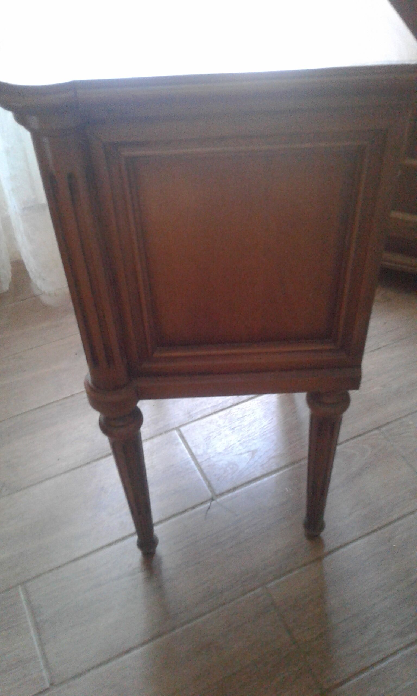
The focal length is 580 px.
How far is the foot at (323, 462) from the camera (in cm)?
72.7
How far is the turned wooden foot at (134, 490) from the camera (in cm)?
72.2
